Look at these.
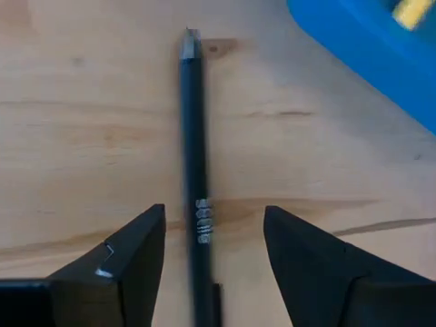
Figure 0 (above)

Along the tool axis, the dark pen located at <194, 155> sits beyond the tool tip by 0.018 metres.
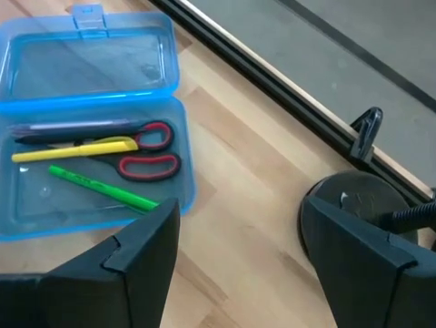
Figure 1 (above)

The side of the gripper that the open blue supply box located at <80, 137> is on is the left.
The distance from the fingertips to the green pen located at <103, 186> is 0.249 metres.
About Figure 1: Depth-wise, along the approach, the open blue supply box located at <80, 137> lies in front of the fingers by 0.231 metres.
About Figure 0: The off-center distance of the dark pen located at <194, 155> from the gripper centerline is 0.008 metres left.
